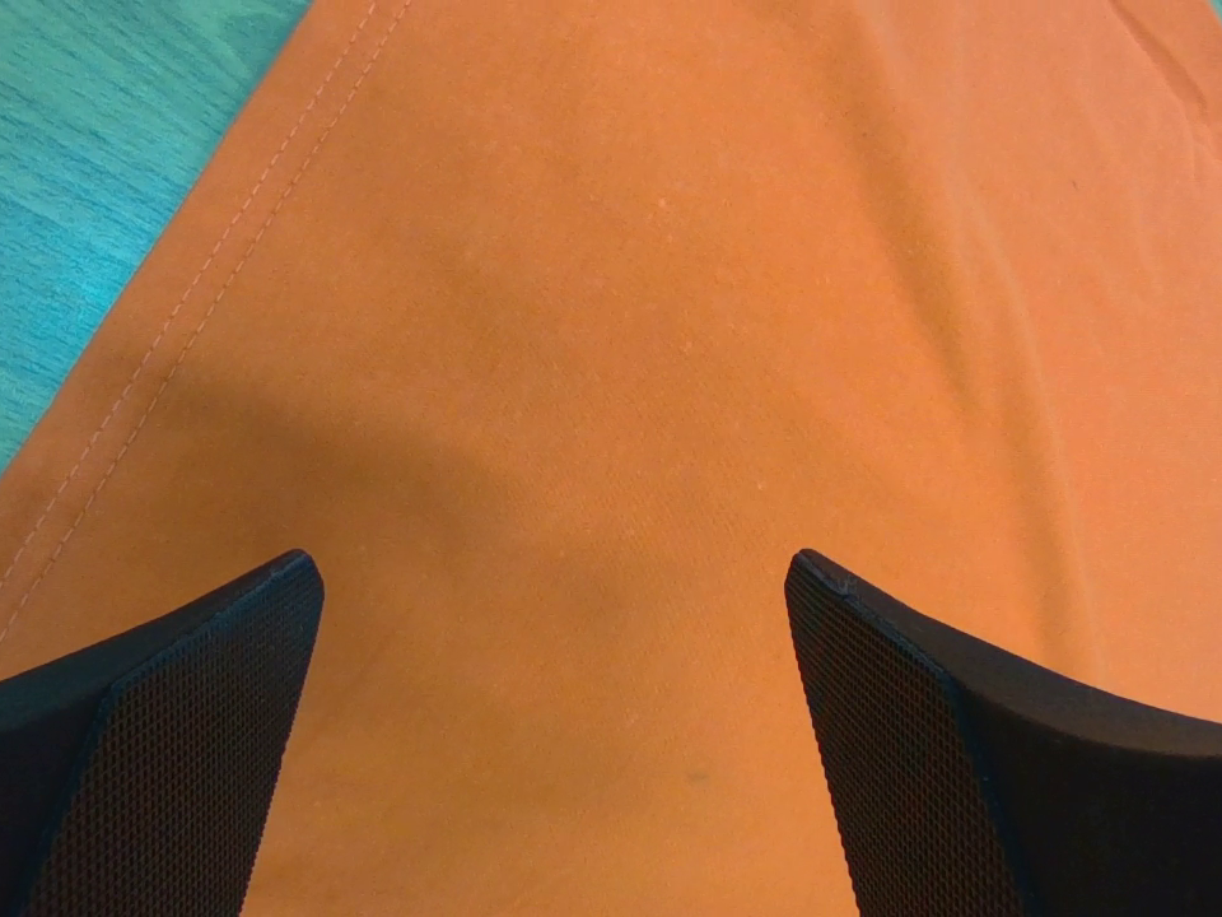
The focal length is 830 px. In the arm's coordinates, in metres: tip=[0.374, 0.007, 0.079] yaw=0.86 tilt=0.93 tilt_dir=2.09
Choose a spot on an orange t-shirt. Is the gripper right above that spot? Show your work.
Orange t-shirt: pixel (684, 345)
Where the gripper would land: (457, 541)
Offset right in the picture ≈ 0.064 m
Offset up in the picture ≈ 0.053 m
Picture right, in the arm's axes = (cos(yaw), sin(yaw)) = (cos(0.86), sin(0.86)) = (0.652, 0.758)
Picture up, in the arm's axes = (-sin(yaw), cos(yaw)) = (-0.758, 0.652)
Move = offset right × picture right + offset up × picture up = 0.064 × (0.652, 0.758) + 0.053 × (-0.758, 0.652) = (0.002, 0.083) m
Target = tip + move = (0.374, 0.007) + (0.002, 0.083) = (0.376, 0.090) m
Length of the move = √(0.002² + 0.083²) = 0.083 m
Lined up (within 0.02 m)? 0.083 ≥ 0.02, so no
